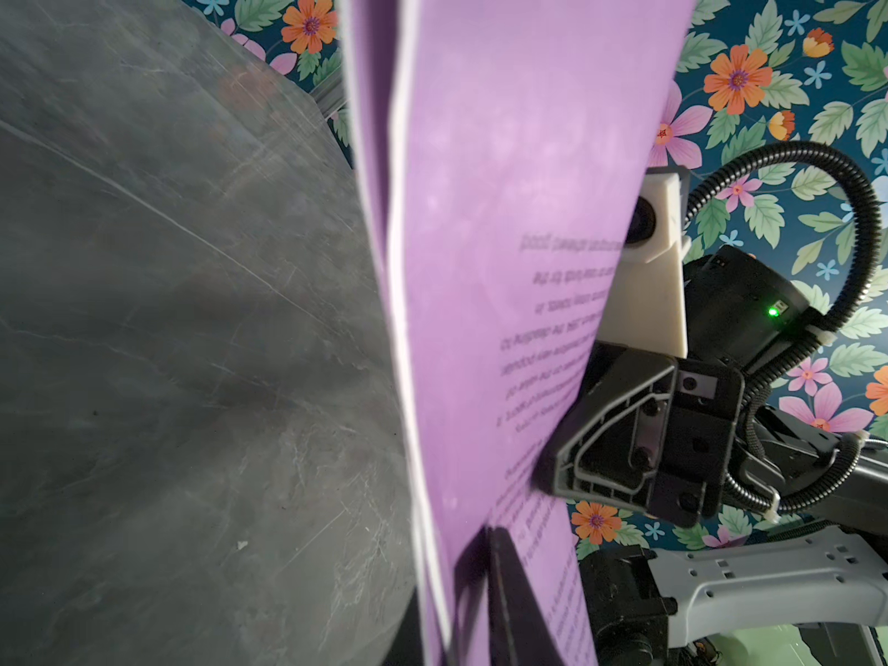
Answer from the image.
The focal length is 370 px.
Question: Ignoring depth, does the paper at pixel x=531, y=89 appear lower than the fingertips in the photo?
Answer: nope

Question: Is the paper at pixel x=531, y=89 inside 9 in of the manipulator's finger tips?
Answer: yep

